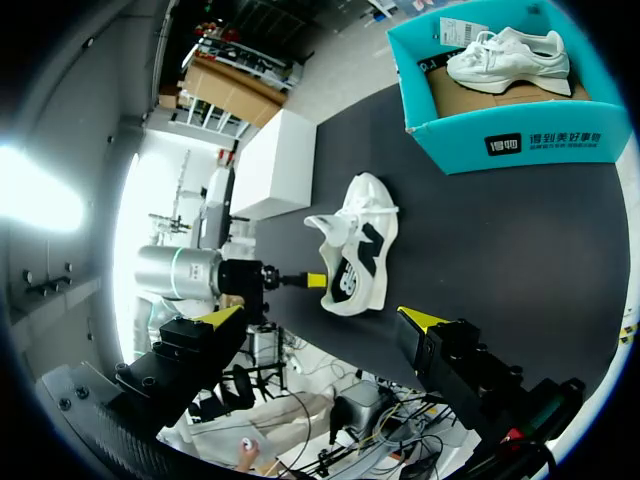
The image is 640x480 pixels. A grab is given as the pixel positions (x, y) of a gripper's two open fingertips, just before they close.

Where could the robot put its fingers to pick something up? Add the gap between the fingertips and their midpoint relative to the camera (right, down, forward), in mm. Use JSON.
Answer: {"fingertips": [[292, 268], [294, 292]], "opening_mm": 42, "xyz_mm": [-47, 80, 363]}

